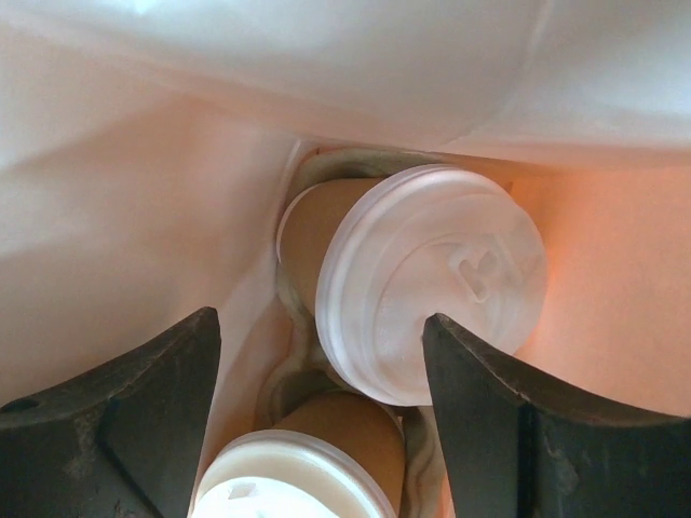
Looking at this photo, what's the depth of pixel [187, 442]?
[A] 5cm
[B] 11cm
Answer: [B]
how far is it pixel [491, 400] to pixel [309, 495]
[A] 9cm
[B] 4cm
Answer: [A]
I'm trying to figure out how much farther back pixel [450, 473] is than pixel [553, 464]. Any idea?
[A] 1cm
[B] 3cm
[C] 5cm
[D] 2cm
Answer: [C]
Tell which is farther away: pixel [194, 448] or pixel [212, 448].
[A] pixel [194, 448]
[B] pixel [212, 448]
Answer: [B]
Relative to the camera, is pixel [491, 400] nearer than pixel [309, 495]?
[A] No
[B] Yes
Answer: [B]
